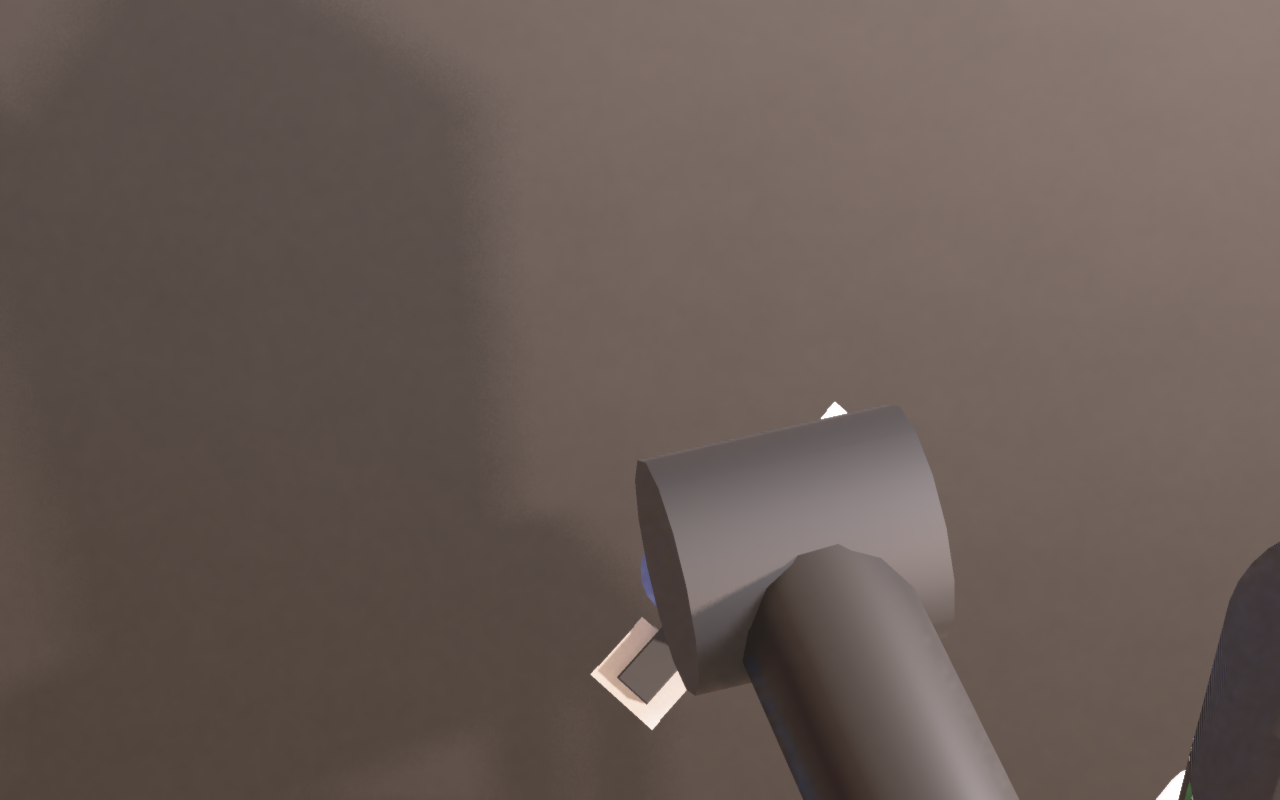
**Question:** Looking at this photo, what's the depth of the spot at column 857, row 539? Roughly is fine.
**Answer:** 0.8 metres

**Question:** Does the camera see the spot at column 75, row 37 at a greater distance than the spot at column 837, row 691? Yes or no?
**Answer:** yes

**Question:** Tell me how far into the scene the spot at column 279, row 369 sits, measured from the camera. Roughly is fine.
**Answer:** 1.6 metres

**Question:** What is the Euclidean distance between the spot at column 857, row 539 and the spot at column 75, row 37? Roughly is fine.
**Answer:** 0.7 metres

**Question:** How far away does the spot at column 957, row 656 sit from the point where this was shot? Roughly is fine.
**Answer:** 1.7 metres

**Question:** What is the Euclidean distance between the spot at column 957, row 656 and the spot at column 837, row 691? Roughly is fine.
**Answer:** 1.0 metres

